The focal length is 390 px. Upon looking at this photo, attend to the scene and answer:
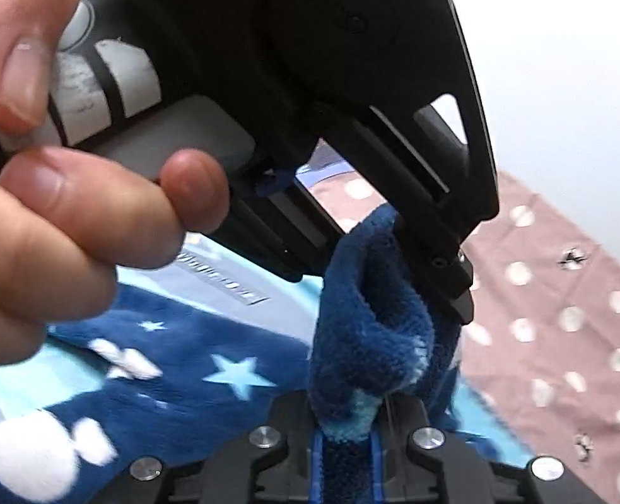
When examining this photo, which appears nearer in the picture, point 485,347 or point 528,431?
point 528,431

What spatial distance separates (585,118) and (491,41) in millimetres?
453

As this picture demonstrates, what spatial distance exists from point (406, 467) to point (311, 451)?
0.02 metres

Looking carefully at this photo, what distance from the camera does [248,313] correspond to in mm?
427

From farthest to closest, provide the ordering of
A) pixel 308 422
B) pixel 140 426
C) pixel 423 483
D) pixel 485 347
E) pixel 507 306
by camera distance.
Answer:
pixel 507 306 > pixel 485 347 > pixel 140 426 > pixel 308 422 > pixel 423 483

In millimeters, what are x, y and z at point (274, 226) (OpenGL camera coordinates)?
(-13, 9, -141)

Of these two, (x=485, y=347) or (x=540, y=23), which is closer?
(x=485, y=347)

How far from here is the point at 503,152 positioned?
1.15 m

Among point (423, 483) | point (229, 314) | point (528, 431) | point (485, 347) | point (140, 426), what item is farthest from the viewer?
point (485, 347)

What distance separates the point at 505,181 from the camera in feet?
3.51

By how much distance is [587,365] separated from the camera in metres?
0.77

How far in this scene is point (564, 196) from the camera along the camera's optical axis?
102.2 centimetres

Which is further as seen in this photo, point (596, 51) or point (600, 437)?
point (596, 51)

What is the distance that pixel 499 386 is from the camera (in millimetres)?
650

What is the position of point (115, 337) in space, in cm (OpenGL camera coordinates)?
(-14.2, -6.0, -25.0)

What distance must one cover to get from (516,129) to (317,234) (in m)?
1.25

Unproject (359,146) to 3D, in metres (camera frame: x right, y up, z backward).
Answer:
(0.013, 0.029, -0.102)

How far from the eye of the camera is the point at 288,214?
0.454ft

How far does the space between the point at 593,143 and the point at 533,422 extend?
0.93 m

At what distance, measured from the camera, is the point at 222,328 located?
332 millimetres

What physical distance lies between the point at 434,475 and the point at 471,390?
64.7 cm

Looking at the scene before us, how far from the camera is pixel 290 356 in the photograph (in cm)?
33.2
